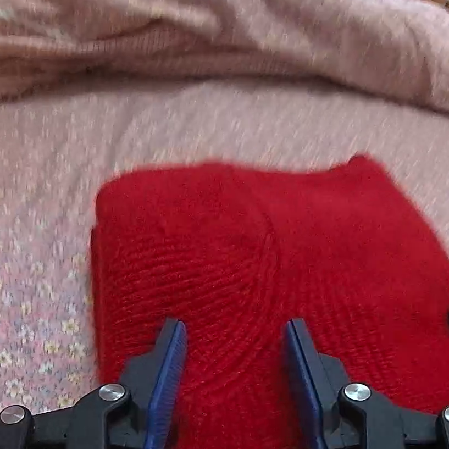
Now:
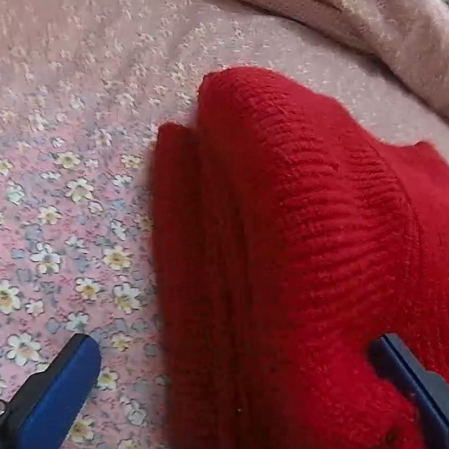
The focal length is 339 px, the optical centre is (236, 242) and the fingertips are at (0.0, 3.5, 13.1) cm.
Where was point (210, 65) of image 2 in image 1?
[143, 156]
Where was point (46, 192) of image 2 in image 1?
[24, 293]
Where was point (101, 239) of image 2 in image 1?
[59, 316]
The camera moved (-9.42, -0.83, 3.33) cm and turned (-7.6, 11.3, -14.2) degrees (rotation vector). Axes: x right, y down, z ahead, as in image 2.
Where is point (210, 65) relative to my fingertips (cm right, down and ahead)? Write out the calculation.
Match in image 1: (143, 156)
Lens distortion: large, but it mostly cancels out here
Without the rotation = (143, 156) rotated by (7.6, -11.3, 14.2) degrees = (94, 66)
Shift in x = 94 - 210 = -116 px
Pixels from centre = 94 - 236 = -142 px
Depth = (focal length · move right - pixels from centre · move ahead) / shift = (339 · (-9.42) - (-142) · 3.33) / (-116) = (-3193.38 - (-472.86)) / (-116) = -2720.52 / (-116) = 23.5 cm
Right of the camera ≈ -2.0 cm
Down from the camera ≈ -13.8 cm
From the fingertips = (right, down, depth) - fingertips = (-2.0, -13.8, 23.5) - (0.0, 3.5, 13.1) = (-2.0, -17.3, 10.4) cm
Between the fingers? no
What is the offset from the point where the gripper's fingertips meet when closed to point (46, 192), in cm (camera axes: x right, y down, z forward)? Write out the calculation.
Match in image 1: (24, 293)
Lens distortion: too large to triangulate
Depth by eye ≈ 12.6 cm
Right of the camera ≈ -8.0 cm
Down from the camera ≈ -2.1 cm
From the fingertips = (right, down, depth) - fingertips = (-8.0, -2.1, 12.6) - (0.0, 3.5, 13.1) = (-8.0, -5.6, -0.5) cm
Between the fingers? no
